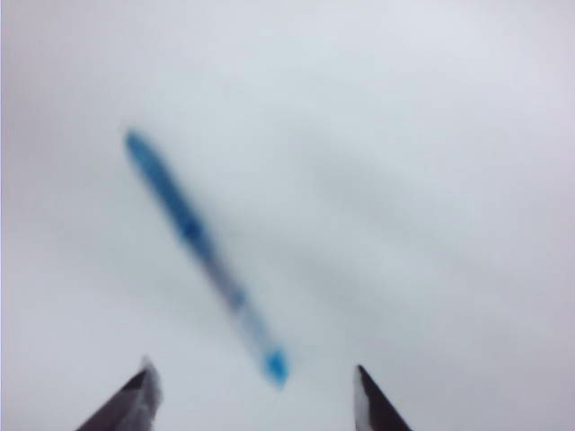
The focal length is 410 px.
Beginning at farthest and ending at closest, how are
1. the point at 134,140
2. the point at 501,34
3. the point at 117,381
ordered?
the point at 117,381 > the point at 134,140 > the point at 501,34

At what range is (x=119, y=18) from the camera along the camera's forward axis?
0.17 meters

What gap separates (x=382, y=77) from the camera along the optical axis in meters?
0.16

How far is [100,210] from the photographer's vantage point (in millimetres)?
192

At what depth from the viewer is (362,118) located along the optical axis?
0.556ft

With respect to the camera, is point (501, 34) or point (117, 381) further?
point (117, 381)

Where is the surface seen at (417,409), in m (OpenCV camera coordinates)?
(0.061, 0.096, 0.202)

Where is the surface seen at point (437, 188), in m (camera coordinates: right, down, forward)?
(0.061, -0.011, 0.174)

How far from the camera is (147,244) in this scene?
19.4cm

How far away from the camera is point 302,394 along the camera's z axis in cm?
20.6

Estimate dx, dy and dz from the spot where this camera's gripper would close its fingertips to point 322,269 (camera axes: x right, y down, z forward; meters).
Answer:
(0.023, -0.011, 0.093)

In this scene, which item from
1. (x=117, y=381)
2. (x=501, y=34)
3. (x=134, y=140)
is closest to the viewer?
(x=501, y=34)

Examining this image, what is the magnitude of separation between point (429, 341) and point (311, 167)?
0.325 ft

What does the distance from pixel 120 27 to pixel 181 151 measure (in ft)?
0.18

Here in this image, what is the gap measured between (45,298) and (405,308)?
178 mm

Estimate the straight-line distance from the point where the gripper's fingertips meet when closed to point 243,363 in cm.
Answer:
11.6

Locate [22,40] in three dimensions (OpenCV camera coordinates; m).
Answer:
(-0.116, -0.074, 0.175)

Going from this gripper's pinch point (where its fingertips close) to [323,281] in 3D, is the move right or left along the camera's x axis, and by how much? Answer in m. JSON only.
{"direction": "right", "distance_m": 0.023}

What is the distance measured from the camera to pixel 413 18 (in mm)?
157

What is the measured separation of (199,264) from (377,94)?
0.11 meters

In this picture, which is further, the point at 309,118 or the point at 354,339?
the point at 354,339

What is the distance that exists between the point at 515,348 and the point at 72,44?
238 mm

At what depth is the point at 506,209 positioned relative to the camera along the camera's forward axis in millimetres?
174

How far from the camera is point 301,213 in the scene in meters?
0.18

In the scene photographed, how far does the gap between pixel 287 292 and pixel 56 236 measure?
11.4 centimetres

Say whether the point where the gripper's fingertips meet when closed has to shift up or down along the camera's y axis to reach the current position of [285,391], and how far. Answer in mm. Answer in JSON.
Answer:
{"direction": "down", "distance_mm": 52}
